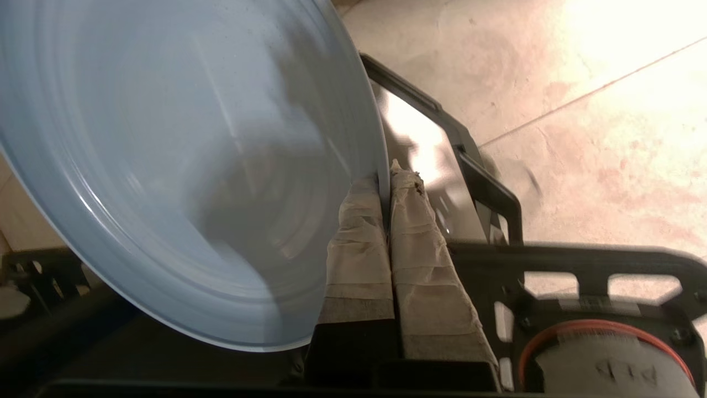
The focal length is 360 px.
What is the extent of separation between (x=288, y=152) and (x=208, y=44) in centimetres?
5.5

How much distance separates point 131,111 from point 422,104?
1.164 feet

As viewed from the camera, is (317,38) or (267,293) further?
(267,293)

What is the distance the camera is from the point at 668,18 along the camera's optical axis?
52.7 cm

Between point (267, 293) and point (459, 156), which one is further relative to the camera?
point (459, 156)

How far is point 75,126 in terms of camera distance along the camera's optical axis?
0.569 feet

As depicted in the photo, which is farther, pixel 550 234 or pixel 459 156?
pixel 550 234

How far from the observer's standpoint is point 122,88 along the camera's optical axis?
0.167 metres

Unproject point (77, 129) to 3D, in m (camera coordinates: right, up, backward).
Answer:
(-0.140, 0.036, -0.174)

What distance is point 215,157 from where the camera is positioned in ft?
0.577

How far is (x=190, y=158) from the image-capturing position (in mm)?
179

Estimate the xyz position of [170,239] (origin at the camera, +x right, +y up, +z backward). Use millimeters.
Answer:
(-102, -21, -192)

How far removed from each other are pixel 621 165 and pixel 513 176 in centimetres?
17.7

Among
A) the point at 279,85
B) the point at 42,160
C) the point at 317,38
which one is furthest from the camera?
the point at 42,160

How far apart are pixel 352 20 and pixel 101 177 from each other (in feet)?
2.134

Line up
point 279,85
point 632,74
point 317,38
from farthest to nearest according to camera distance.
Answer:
point 632,74 > point 279,85 > point 317,38

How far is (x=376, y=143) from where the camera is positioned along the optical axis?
0.119 m

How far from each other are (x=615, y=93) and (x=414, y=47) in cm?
35.7

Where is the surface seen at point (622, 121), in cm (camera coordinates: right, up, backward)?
(45.4, 13.5, -59.8)

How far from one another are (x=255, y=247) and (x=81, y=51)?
0.120m

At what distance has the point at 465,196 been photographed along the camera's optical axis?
48.3 centimetres

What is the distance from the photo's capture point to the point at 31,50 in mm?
153

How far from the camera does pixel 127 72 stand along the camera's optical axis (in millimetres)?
163
